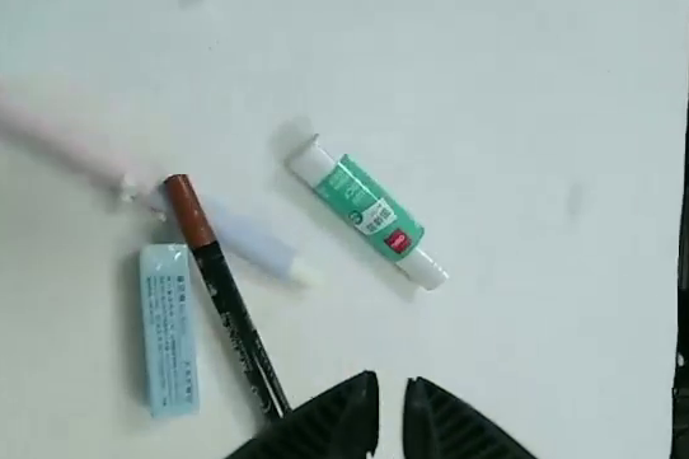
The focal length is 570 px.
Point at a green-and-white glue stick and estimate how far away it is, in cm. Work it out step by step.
Pixel: (366, 220)
Edges: (297, 144), (445, 280)
Apparent span = √((445 − 297)² + (280 − 144)²) = 201 px
Physical span ≈ 9.2 cm
Distance from the camera = focal length × physical span ÷ apparent span = 570 × 9.2 ÷ 201 = 26.1 cm
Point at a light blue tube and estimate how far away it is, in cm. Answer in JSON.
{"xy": [169, 327], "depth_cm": 21.5}
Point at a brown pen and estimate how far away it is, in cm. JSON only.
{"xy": [225, 298], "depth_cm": 22.2}
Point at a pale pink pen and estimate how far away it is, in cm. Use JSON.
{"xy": [57, 130], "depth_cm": 20.3}
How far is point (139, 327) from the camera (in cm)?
21.7
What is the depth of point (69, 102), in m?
0.206
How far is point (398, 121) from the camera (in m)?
0.278
